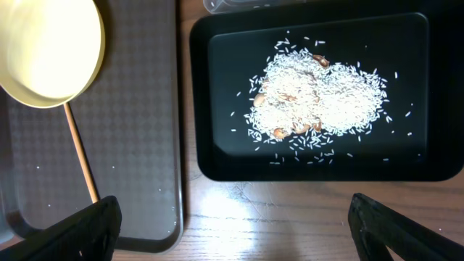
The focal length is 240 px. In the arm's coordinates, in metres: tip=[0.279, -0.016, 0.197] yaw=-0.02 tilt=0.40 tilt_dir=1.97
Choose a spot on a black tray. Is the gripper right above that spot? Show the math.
Black tray: pixel (399, 35)
Spot straight below the gripper: (258, 146)
Gap right in the image ≈ 0.153 m
Gap up in the image ≈ 0.128 m
Image right, in the arm's axes = (cos(yaw), sin(yaw)) = (cos(-0.02), sin(-0.02)) = (1.000, -0.020)
Image up, in the arm's axes = (-sin(yaw), cos(yaw)) = (0.020, 1.000)
Move = gap right × image right + gap up × image up = 0.153 × (1.000, -0.020) + 0.128 × (0.020, 1.000) = (0.156, 0.125) m
Goal = tip + move = (0.279, -0.016) + (0.156, 0.125) = (0.435, 0.109) m
Length of the move = √(0.156² + 0.125²) = 0.200 m
Lined up (within 0.02 m)? 0.200 ≥ 0.02, so no
